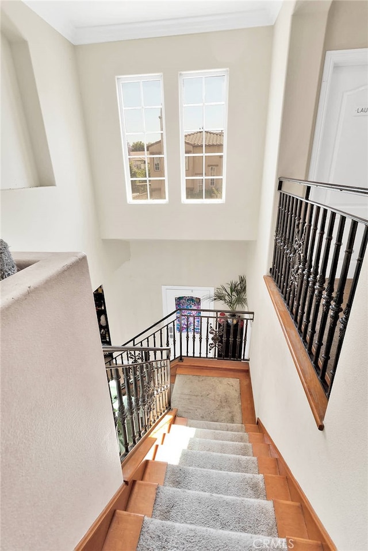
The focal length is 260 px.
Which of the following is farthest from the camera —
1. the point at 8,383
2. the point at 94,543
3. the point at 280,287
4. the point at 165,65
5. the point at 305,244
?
the point at 165,65

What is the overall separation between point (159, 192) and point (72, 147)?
4.34 ft

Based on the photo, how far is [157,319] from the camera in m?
6.13

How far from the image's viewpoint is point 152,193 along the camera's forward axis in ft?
13.5

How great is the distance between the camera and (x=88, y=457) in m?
1.08

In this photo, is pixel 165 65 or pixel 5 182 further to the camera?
pixel 165 65

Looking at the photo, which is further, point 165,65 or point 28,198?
point 165,65

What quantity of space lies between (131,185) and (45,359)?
375 centimetres

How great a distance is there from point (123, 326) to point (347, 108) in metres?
5.01

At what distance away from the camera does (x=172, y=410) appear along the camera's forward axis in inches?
119

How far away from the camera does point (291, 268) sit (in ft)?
6.92

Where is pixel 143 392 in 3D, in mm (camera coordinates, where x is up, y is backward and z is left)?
(-962, -2156, 333)

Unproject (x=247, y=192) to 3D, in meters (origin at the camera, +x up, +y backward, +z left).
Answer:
(1.21, -3.82, -0.92)

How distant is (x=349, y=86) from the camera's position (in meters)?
2.48

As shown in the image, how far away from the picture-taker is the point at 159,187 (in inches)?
161

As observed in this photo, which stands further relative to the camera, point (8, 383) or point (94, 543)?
point (94, 543)

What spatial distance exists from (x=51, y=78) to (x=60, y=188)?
1194mm

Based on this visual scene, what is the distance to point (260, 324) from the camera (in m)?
3.30

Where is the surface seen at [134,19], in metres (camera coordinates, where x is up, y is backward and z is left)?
(2.96, -3.04, 0.57)

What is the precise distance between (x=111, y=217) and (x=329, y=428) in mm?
3915

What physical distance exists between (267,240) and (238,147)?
57.5 inches

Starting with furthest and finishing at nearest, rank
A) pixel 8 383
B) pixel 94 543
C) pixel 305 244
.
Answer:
pixel 305 244, pixel 94 543, pixel 8 383

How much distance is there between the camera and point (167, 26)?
3123mm
